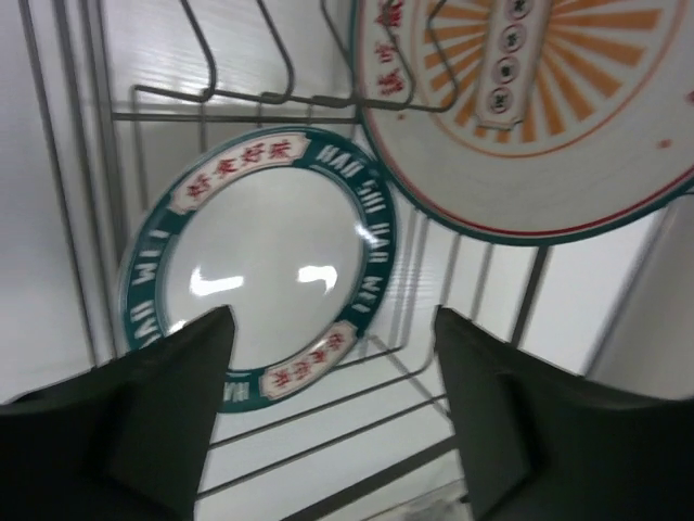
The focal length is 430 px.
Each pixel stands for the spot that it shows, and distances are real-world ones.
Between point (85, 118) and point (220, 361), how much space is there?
151mm

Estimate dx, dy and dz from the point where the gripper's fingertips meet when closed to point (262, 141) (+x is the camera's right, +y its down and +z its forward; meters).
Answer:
(-0.037, -0.078, 0.061)

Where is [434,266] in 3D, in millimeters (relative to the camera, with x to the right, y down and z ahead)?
(76, 5, 385)

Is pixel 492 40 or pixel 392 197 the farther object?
pixel 392 197

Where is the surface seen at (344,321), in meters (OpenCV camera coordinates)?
(-0.005, 0.044, 0.309)

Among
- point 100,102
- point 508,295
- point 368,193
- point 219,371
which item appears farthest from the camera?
point 508,295

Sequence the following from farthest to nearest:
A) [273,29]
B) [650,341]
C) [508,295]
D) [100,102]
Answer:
[650,341] > [508,295] > [273,29] > [100,102]

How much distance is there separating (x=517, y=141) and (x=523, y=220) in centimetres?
3.8

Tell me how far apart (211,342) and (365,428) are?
0.346 metres

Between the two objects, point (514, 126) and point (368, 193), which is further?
point (368, 193)

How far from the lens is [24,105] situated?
0.617ft

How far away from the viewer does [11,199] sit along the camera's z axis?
0.652ft

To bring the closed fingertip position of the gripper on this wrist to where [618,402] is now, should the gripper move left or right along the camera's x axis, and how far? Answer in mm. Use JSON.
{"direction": "right", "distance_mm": 45}

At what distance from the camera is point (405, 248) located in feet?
1.164

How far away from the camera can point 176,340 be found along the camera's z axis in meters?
0.107

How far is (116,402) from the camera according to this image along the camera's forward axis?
73mm

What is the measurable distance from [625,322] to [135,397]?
96.7 cm

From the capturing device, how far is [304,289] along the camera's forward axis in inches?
12.02

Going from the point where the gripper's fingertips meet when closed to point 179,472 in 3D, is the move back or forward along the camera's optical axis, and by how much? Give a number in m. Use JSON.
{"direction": "back", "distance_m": 0.051}

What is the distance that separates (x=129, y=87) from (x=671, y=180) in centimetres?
24.2

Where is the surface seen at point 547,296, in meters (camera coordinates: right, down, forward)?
(0.245, 0.045, 0.527)

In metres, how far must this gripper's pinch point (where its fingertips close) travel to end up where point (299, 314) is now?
0.158

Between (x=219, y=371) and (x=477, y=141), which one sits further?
(x=477, y=141)

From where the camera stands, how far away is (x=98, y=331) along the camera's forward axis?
24.6 centimetres

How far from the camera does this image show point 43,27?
0.596 feet

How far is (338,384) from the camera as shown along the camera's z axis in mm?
378

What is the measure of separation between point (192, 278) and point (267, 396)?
0.091 metres
